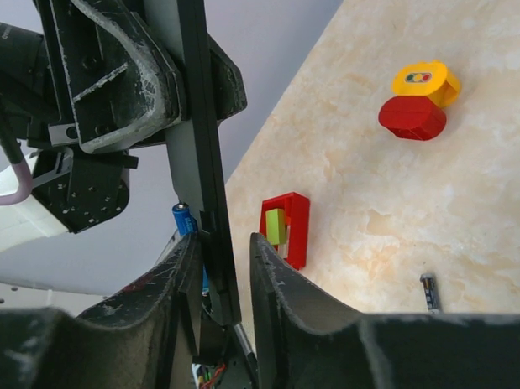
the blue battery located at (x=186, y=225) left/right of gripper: left
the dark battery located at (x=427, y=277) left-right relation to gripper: right
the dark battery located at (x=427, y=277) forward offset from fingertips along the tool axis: 2.9in
